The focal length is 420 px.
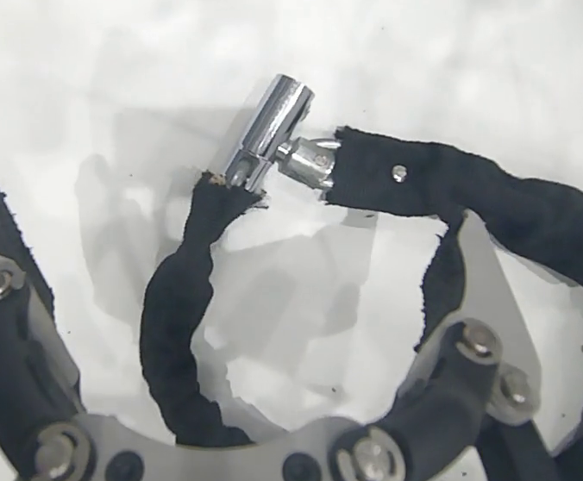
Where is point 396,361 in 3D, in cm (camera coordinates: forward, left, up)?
(20.1, -4.6, -5.3)

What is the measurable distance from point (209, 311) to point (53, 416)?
132 millimetres

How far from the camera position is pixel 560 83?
185 mm

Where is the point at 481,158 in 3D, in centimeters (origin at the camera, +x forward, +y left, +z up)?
(17.6, -7.6, 3.4)

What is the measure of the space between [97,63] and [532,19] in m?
0.19

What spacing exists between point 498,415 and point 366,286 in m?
0.11

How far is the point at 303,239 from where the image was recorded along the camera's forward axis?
7.43 inches

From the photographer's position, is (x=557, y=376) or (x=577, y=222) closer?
(x=577, y=222)

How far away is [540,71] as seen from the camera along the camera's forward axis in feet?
0.60

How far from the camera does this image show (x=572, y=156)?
0.19m

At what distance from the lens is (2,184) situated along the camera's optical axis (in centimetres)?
17.4

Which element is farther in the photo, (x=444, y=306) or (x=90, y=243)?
(x=90, y=243)

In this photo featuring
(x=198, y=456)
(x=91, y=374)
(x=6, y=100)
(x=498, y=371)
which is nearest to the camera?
(x=198, y=456)

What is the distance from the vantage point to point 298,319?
0.20 m

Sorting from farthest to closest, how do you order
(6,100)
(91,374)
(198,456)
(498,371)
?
(91,374)
(6,100)
(498,371)
(198,456)

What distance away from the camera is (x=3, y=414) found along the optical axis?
5.9 cm

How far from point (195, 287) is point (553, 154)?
6.39 inches

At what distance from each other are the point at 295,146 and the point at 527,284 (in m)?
0.12

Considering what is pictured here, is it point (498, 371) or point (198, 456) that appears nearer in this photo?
point (198, 456)

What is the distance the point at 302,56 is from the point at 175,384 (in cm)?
15.0

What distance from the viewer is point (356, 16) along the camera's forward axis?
17.4cm

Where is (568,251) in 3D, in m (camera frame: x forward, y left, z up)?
(0.180, -0.108, -0.004)

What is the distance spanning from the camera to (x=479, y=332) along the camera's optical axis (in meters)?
0.09
